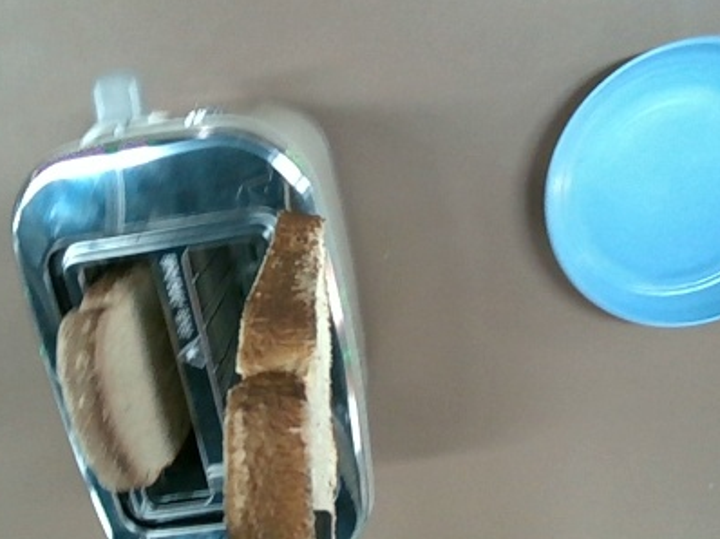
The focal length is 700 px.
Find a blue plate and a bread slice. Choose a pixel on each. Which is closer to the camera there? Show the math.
Blue plate: pixel (693, 174), depth ≈ 48.8 cm
Bread slice: pixel (118, 373), depth ≈ 32.1 cm
Depths: 32.1 < 48.8
Answer: bread slice
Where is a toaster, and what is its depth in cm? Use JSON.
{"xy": [183, 196], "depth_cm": 32.1}
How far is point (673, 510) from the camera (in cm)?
58.0
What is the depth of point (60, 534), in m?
0.598
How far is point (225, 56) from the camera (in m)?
0.479
